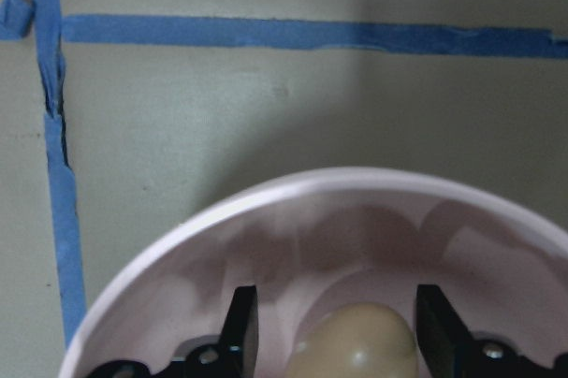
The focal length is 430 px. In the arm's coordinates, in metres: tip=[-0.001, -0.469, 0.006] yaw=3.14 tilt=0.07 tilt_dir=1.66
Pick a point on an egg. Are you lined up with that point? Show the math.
Egg: pixel (362, 341)
Going straight down, the gripper lands at: (335, 310)
Error right in the image ≈ 0.008 m
Error up in the image ≈ -0.004 m
Image right, in the arm's axes = (cos(yaw), sin(yaw)) = (cos(3.14), sin(3.14)) = (-1.000, 0.002)
Image up, in the arm's axes = (-sin(yaw), cos(yaw)) = (-0.002, -1.000)
Move = error right * image right + error up * image up = 0.008 * (-1.000, 0.002) + (-0.004) * (-0.002, -1.000) = (-0.008, 0.004) m
New position = tip + move = (-0.001, -0.469) + (-0.008, 0.004) = (-0.009, -0.465) m
Distance to move = sqrt((-0.008)^2 + 0.004^2) = 0.009 m
Lined up (within 0.02 m)? 0.009 < 0.02, so yes
